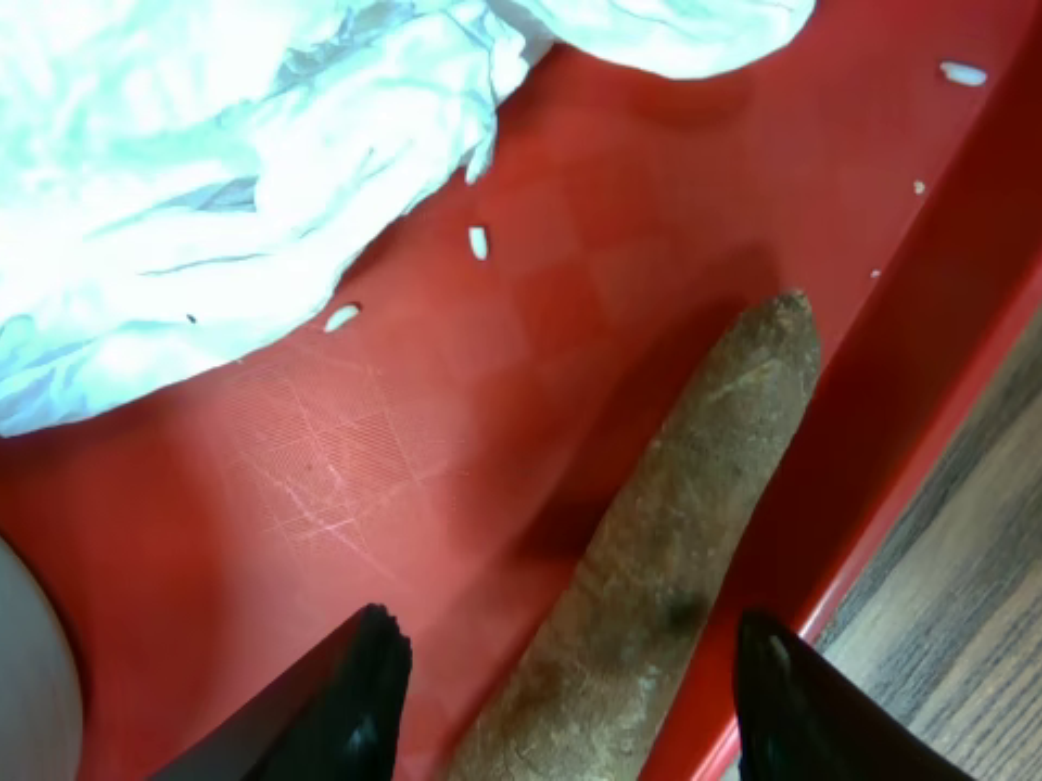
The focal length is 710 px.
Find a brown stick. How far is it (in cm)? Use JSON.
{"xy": [572, 719], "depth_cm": 9.8}
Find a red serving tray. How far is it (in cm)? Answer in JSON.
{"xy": [387, 465], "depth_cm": 11.2}
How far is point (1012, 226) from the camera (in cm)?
9.0
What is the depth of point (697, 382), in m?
0.098
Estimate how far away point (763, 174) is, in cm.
10.0
